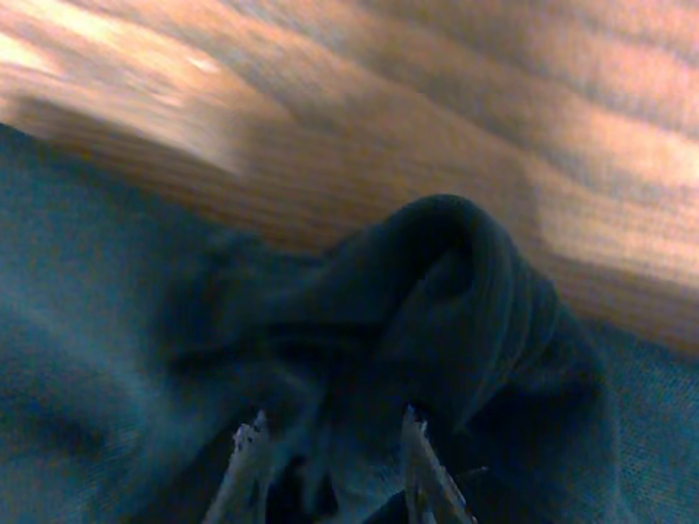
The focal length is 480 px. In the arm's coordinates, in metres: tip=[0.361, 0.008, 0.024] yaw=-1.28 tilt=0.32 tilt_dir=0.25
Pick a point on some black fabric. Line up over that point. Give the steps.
Black fabric: pixel (449, 291)
Going straight down, the gripper lands at: (329, 381)
Gap right in the image ≈ 0.029 m
Gap up in the image ≈ 0.025 m
Image right, in the arm's axes = (cos(yaw), sin(yaw)) = (cos(-1.28), sin(-1.28)) = (0.287, -0.958)
Image up, in the arm's axes = (-sin(yaw), cos(yaw)) = (0.958, 0.287)
Move = gap right × image right + gap up × image up = 0.029 × (0.287, -0.958) + 0.025 × (0.958, 0.287) = (0.032, -0.021) m
New position = tip + move = (0.361, 0.008) + (0.032, -0.021) = (0.393, -0.013) m
Length of the move = √(0.032² + (-0.021)²) = 0.038 m
Lined up before the move (within 0.02 m)? 0.038 ≥ 0.02, so no
